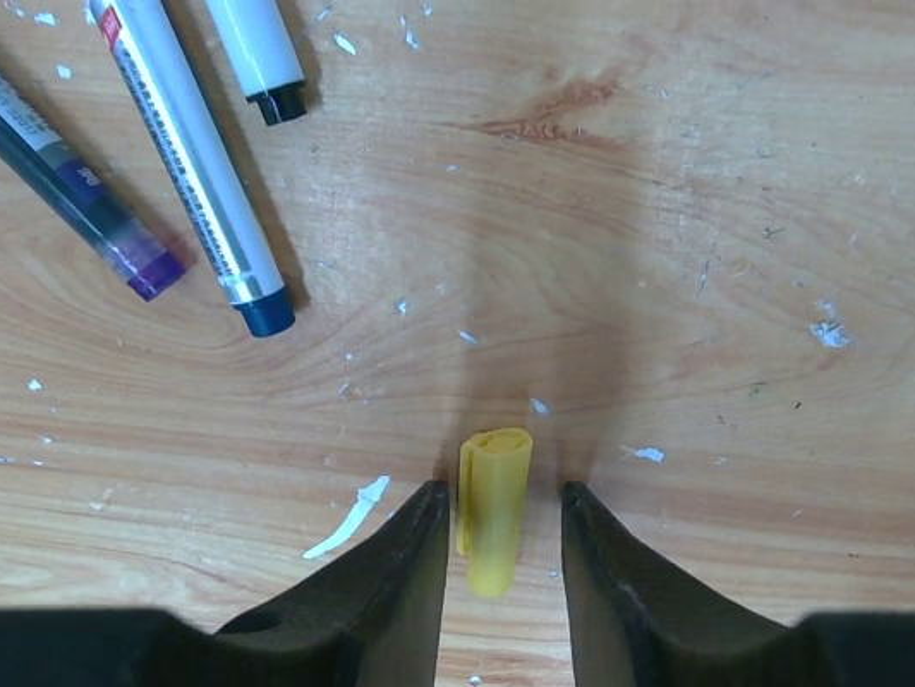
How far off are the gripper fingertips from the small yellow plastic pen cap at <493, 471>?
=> About 13 mm from the small yellow plastic pen cap at <493, 471>.
